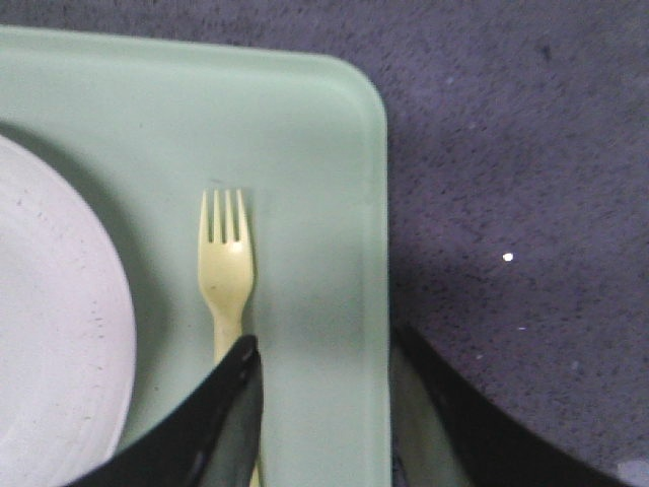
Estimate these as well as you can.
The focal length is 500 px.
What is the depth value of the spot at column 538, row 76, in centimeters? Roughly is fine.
about 29 centimeters
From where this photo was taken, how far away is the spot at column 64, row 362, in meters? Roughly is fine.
about 0.22 meters
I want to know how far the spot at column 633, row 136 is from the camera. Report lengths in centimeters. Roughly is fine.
about 29 centimeters
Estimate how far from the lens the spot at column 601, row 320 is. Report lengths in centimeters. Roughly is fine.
about 27 centimeters
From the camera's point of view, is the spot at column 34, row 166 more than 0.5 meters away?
no
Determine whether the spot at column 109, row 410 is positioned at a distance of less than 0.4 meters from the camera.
yes
